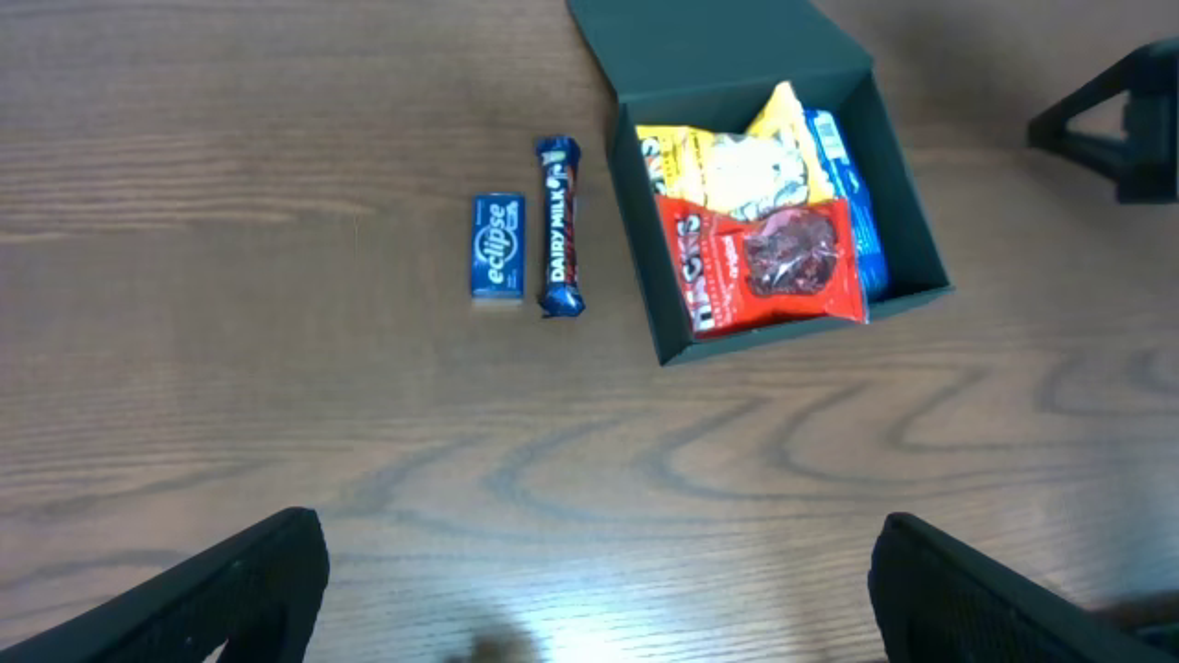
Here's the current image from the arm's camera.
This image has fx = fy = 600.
The blue packet near (498, 227) — real length?
3.2 in
